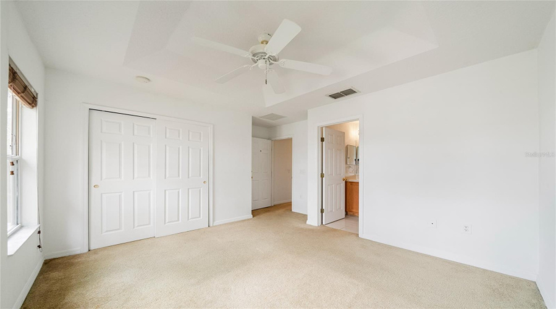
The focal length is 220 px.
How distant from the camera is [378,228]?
3.33 m

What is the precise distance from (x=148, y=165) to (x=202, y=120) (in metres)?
1.21

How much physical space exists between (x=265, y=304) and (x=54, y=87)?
11.7 ft

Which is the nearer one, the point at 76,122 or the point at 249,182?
the point at 76,122

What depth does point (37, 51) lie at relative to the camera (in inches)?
90.8

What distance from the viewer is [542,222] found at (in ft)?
6.85

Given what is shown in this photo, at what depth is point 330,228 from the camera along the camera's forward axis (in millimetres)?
3996

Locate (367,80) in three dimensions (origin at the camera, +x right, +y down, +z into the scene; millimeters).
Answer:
(1209, -1008, 2936)

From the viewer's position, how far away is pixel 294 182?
5.62m

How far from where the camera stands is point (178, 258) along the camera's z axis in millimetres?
2730

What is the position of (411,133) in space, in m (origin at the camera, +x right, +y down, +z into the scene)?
(1.87, -0.29, 3.03)

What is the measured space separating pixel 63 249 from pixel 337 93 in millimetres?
4343

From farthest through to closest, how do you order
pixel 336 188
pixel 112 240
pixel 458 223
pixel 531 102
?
pixel 336 188, pixel 112 240, pixel 458 223, pixel 531 102

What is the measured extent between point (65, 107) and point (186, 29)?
200cm

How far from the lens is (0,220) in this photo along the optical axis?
1.37 m

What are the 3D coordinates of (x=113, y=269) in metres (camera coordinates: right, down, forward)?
(-1.84, 1.29, 2.43)

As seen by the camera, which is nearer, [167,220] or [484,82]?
[484,82]

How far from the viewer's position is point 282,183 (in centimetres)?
653

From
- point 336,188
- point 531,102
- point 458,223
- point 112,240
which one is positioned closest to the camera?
point 531,102

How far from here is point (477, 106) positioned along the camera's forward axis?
8.30 feet

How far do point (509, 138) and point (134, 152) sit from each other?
15.8 feet

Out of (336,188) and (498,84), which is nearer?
(498,84)

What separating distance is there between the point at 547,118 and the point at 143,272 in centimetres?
424
